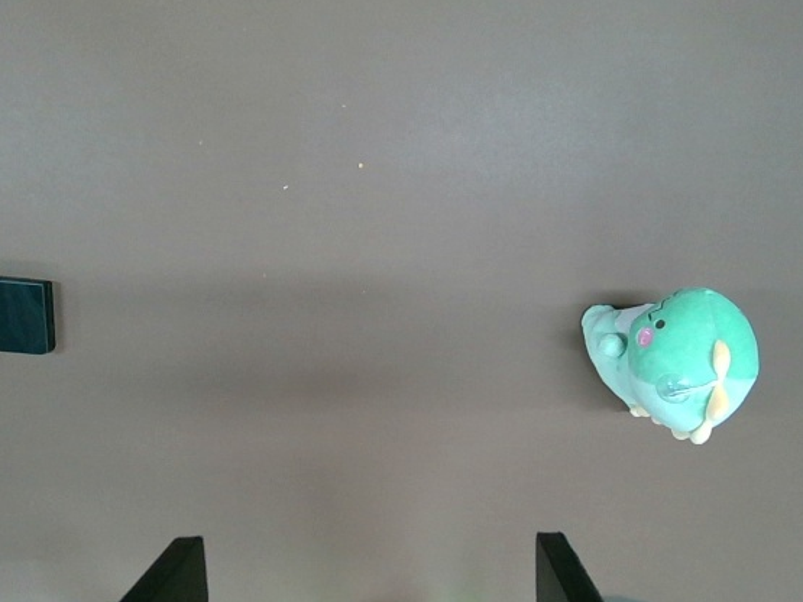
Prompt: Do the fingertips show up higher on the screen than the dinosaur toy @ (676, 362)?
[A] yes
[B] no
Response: [B] no

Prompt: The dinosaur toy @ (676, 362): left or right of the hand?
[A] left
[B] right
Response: [B] right

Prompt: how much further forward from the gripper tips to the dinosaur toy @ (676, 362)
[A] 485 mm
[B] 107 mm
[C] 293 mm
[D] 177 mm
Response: [C] 293 mm

